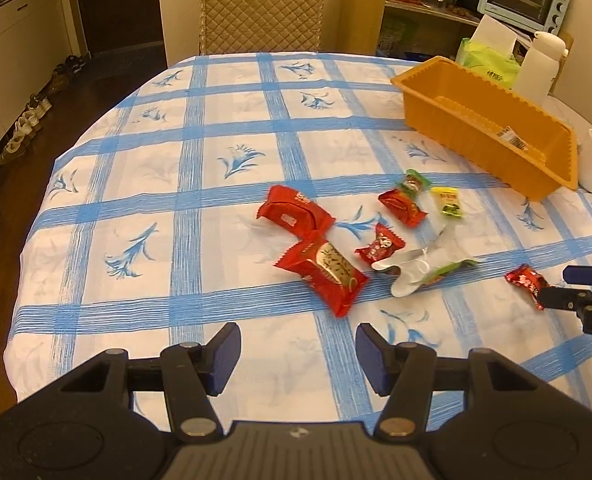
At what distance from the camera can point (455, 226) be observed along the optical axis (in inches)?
12.93

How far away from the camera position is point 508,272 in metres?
0.29

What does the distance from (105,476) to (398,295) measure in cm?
23.9

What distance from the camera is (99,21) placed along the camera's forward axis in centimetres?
215.4

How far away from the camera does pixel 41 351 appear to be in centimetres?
21.6

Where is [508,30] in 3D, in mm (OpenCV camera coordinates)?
(415, -415, 472)

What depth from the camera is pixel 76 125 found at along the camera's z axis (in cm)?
169.3

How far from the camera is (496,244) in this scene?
31.7 cm

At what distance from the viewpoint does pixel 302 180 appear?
1.154ft

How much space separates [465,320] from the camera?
0.26m

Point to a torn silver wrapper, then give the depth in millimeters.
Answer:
[421,266], 267 millimeters

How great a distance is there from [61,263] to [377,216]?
1.028ft

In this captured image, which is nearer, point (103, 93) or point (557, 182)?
point (557, 182)

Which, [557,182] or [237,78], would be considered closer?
[557,182]

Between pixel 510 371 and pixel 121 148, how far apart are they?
43.4 cm

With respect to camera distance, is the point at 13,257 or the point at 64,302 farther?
the point at 13,257

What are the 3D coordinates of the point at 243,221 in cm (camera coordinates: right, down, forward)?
(-4.9, -1.7, 31.3)

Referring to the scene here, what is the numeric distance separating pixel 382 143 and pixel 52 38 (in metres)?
2.88
